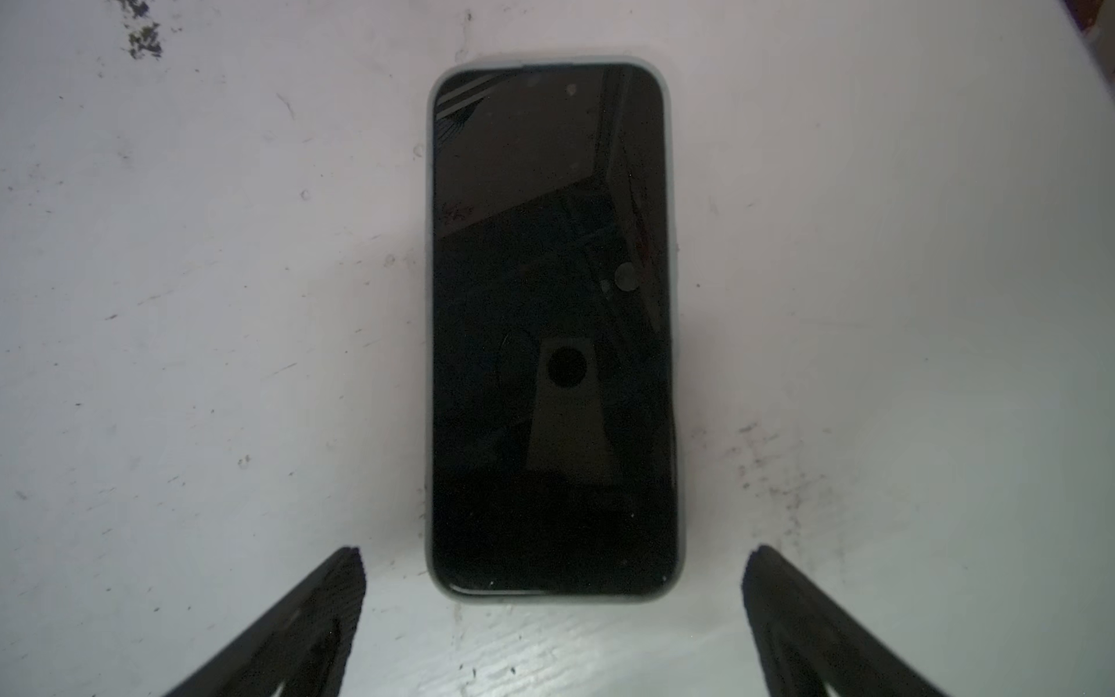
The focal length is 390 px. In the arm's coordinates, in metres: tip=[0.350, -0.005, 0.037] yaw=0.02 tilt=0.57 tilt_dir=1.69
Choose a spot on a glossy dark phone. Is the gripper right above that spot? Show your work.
Glossy dark phone: pixel (551, 448)
Spot straight below the gripper: (555, 537)
Error right in the picture ≈ -0.002 m
Error up in the picture ≈ 0.024 m
Picture right, in the arm's axes = (cos(yaw), sin(yaw)) = (cos(0.02), sin(0.02)) = (1.000, 0.020)
Picture up, in the arm's axes = (-sin(yaw), cos(yaw)) = (-0.020, 1.000)
Move = error right · picture right + error up · picture up = -0.002 · (1.000, 0.020) + 0.024 · (-0.020, 1.000) = (-0.002, 0.024) m
Goal = tip + move = (0.350, -0.005) + (-0.002, 0.024) = (0.348, 0.019) m
Distance to move = √((-0.002)² + 0.024²) = 0.024 m
Lined up (within 0.02 m)? 0.024 ≥ 0.02, so no
